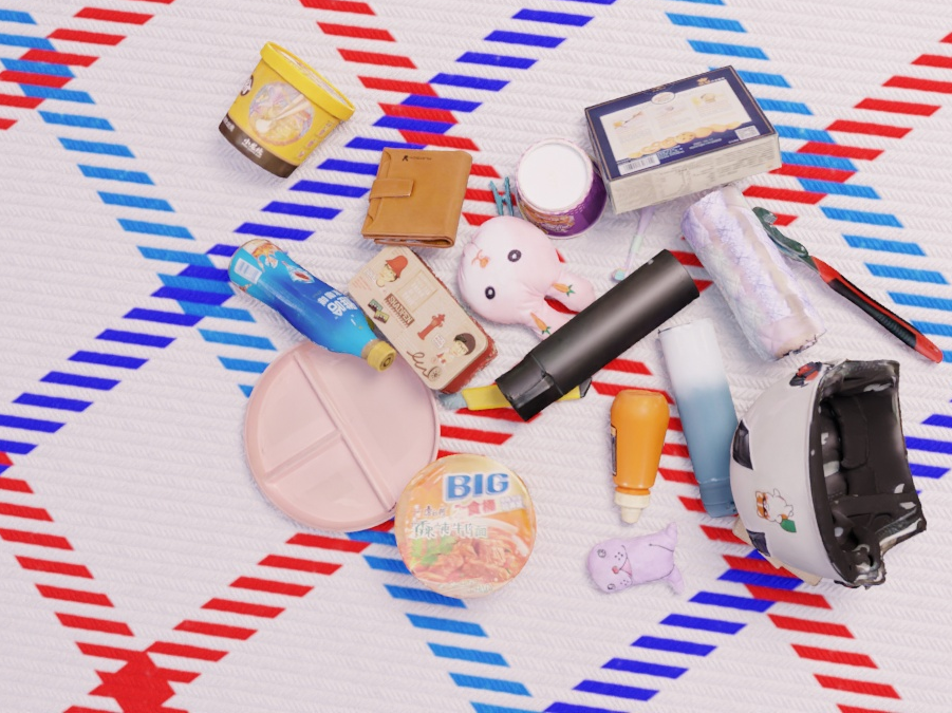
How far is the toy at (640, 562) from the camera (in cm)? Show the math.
Opposite edges: (586, 567), (677, 567)
Actual size ≈ 10.3 cm
Size in pixels = 677 − 586 = 91 px
Focal length ≈ 970 px
Distance = focal length × actual size ÷ size in pixels = 970 × 10.3 ÷ 91 = 109.8 cm
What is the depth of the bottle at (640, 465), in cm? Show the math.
Opposite edges: (637, 389), (637, 521)
Actual size ≈ 14.9 cm
Size in pixels = 521 − 389 = 132 px
Distance = focal length × actual size ÷ size in pixels = 970 × 14.9 ÷ 132 = 109.5 cm
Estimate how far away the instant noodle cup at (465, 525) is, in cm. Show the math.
Opposite edges: (464, 453), (464, 598)
Actual size ≈ 15.9 cm
Size in pixels = 598 − 453 = 145 px
Distance = focal length × actual size ÷ size in pixels = 970 × 15.9 ÷ 145 = 106.4 cm
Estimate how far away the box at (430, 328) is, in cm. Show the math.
Opposite edges: (370, 259), (473, 376)
Actual size ≈ 17.8 cm
Size in pixels = √((473 − 370)² + (376 − 259)²) = 156 px
Distance = focal length × actual size ÷ size in pixels = 970 × 17.8 ÷ 156 = 110.7 cm
